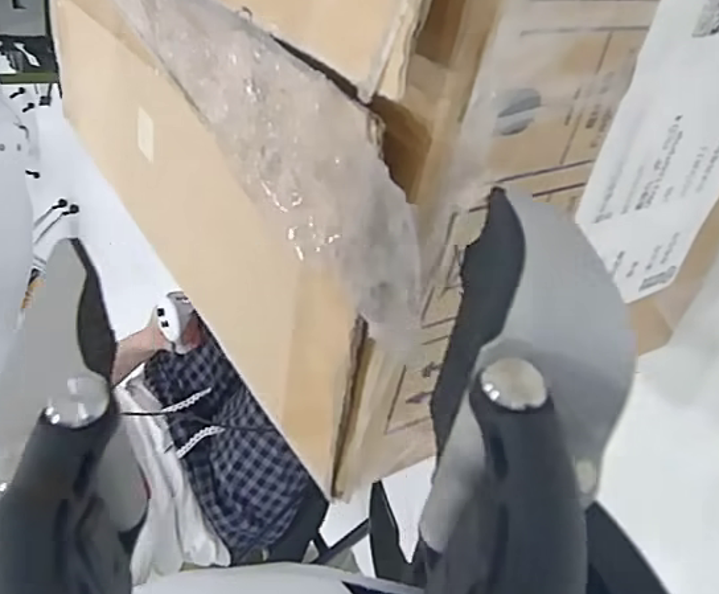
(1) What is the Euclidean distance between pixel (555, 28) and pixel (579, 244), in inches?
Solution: 1.8 inches
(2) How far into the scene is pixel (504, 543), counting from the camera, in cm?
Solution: 7.2 centimetres
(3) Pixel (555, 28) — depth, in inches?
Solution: 4.7 inches
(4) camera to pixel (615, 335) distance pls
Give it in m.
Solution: 0.091 metres
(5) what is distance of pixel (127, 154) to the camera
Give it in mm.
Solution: 273 millimetres
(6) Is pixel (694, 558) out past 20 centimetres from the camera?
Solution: yes
